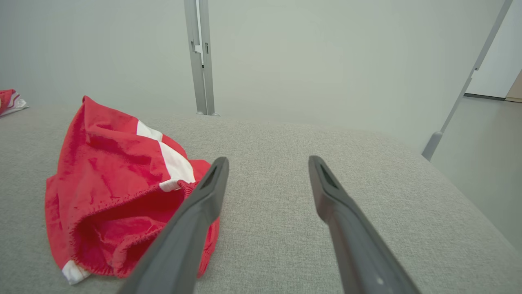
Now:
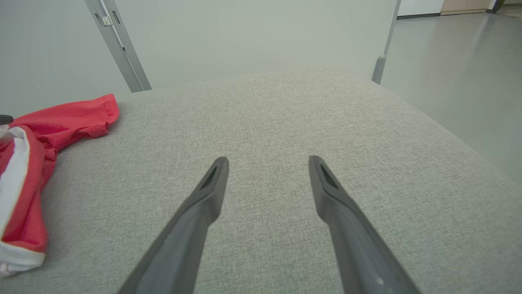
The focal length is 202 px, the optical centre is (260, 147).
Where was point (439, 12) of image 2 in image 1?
[504, 97]
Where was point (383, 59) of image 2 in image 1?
[439, 135]
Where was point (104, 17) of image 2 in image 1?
[197, 45]
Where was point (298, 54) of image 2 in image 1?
[353, 113]
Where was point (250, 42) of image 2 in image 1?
[311, 92]
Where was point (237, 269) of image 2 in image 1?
out of view
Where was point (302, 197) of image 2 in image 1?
hidden
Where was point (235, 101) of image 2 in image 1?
[295, 151]
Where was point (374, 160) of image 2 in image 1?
[425, 253]
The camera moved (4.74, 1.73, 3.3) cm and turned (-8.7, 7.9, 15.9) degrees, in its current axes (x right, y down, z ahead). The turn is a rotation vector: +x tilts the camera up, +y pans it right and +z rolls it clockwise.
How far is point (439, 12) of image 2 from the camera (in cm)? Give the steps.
In image 1: (504, 97)
Lens distortion: too large to triangulate
Estimated depth ≈ 298.2 cm
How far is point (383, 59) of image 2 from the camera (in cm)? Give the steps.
In image 1: (439, 135)
Lens distortion: small
With the camera's turn undone = (439, 135) rotated by (8.7, -7.9, -15.9) degrees = (387, 65)
Disparity in y = 65 - 59 = 6 px, too small to triangulate
Estimated depth ≈ 86.3 cm
